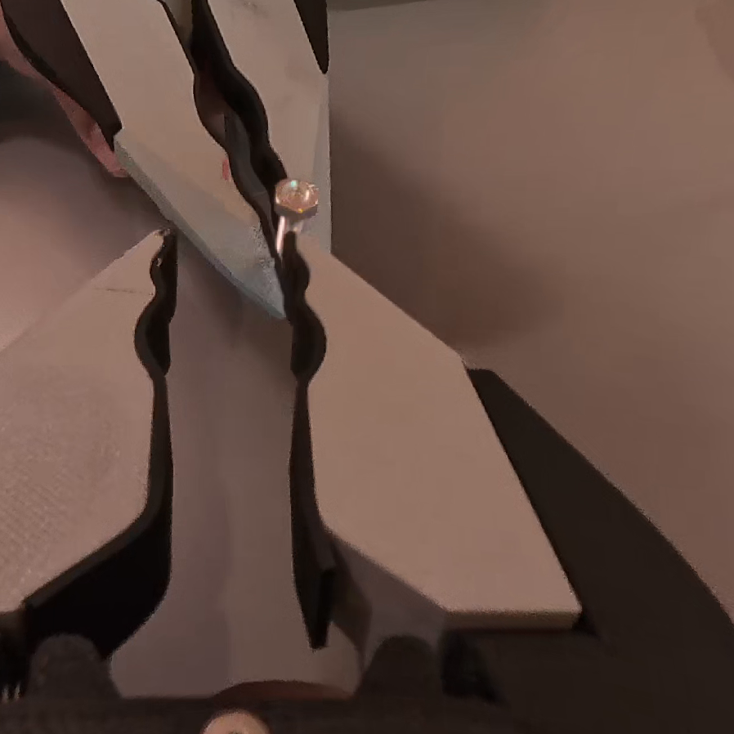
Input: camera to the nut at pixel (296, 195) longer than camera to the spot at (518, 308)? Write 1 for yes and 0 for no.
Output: 0
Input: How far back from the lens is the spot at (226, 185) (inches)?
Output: 6.3 inches
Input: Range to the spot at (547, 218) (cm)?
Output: 28.0 centimeters
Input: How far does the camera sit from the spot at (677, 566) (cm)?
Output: 7.9 centimeters
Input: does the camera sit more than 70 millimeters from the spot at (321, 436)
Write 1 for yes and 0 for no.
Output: 1
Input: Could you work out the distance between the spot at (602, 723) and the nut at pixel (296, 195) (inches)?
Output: 4.7 inches
